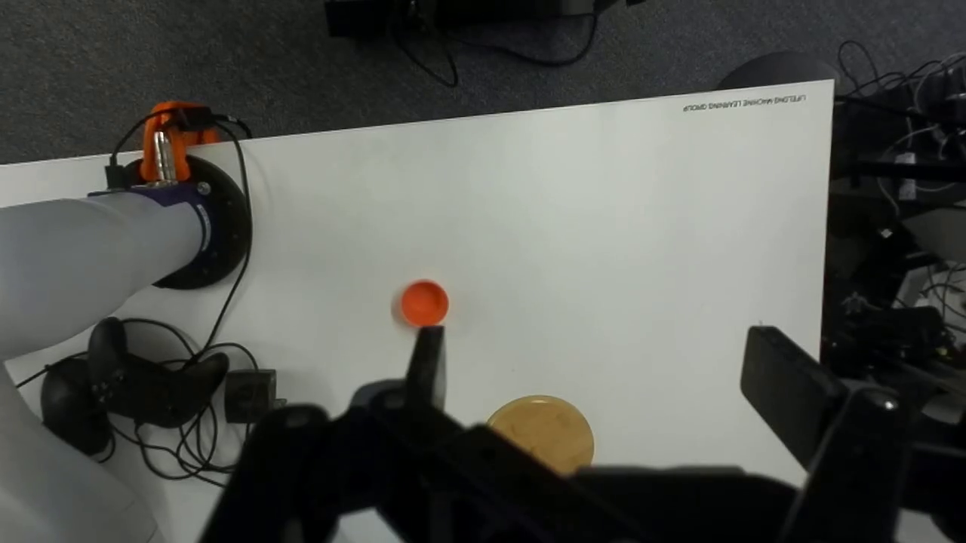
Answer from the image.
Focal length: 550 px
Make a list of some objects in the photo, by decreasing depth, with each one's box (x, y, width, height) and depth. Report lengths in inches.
- black power adapter: [224, 370, 61, 54], 26.9 in
- black game controller: [41, 318, 188, 136], 26.9 in
- orange clamp: [140, 101, 80, 81], 25.0 in

